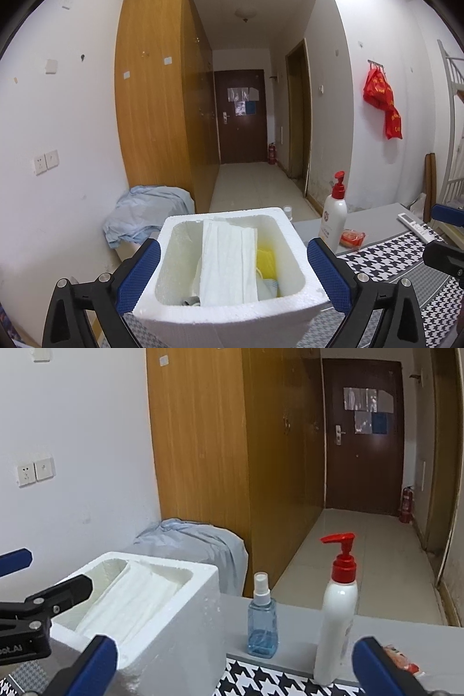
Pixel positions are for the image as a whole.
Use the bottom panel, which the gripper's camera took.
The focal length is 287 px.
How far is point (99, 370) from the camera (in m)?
1.059
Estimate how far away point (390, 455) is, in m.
3.054
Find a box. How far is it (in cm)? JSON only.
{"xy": [150, 658], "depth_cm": 20.9}
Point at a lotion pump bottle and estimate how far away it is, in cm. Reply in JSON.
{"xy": [337, 616], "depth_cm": 29.5}
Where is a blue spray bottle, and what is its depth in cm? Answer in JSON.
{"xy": [263, 616], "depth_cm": 37.5}
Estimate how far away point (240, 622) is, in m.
0.482
